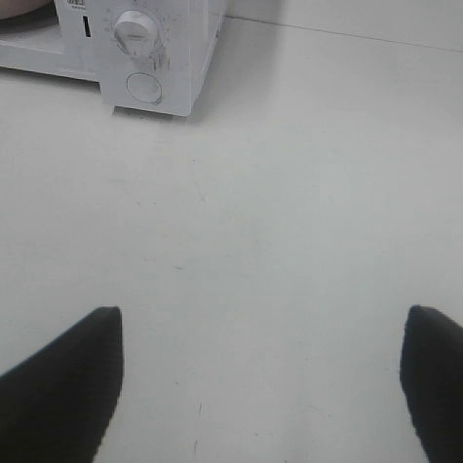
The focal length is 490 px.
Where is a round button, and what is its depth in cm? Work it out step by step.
Pixel: (144, 88)
Edge pixels: (127, 88), (161, 88)
Size in pixels = 161 - 127 = 34 px
True size ≈ 3.5 cm
Depth = focal length × true size / size in pixels = 490 × 3.5 / 34 = 50.4 cm
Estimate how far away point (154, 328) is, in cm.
37.4
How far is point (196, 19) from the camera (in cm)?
46.2
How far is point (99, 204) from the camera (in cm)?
44.8
